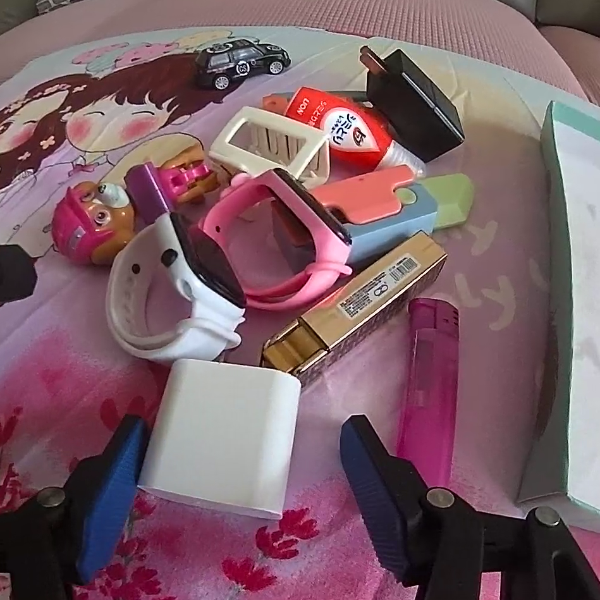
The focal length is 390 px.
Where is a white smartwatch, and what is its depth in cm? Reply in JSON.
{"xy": [173, 248], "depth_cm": 11.6}
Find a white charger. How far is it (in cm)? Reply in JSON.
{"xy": [219, 451], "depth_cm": 10.1}
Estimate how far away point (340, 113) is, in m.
0.16
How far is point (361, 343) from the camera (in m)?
0.14
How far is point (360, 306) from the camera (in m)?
0.13
